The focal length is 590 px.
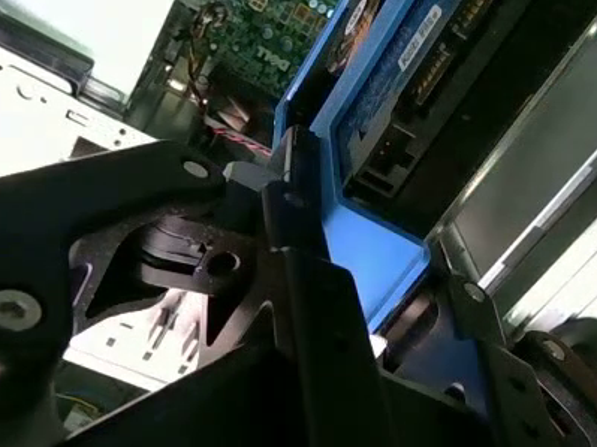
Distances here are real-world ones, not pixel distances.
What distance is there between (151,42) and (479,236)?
24.5cm

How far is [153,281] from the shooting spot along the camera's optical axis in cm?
10.6

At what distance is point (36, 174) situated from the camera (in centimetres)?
9.0

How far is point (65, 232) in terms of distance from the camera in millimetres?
82

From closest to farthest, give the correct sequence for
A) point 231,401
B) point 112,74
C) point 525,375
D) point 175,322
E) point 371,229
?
point 231,401
point 525,375
point 371,229
point 112,74
point 175,322

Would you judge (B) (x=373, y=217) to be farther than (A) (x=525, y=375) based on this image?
Yes

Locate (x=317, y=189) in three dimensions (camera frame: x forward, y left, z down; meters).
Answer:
(0.136, -0.004, -0.008)

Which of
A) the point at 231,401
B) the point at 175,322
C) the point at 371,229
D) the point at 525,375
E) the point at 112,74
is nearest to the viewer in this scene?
the point at 231,401

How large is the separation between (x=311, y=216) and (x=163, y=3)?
8.29 inches

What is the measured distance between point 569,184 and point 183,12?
0.918 feet

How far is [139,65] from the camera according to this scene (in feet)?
0.99

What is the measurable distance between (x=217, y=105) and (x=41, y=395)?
13.93 inches

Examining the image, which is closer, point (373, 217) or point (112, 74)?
point (373, 217)

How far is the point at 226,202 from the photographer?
0.11 m

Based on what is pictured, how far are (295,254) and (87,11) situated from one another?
0.24m

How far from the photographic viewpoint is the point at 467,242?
0.41 meters

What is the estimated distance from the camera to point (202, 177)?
110 mm

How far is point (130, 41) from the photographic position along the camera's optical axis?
296 mm

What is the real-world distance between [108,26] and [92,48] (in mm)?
15

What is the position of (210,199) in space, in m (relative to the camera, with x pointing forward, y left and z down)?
(0.108, 0.016, -0.004)

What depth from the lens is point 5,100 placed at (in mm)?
296

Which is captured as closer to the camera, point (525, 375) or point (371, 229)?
point (525, 375)

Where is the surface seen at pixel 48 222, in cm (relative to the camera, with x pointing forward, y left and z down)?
(8.3, 3.5, 0.0)
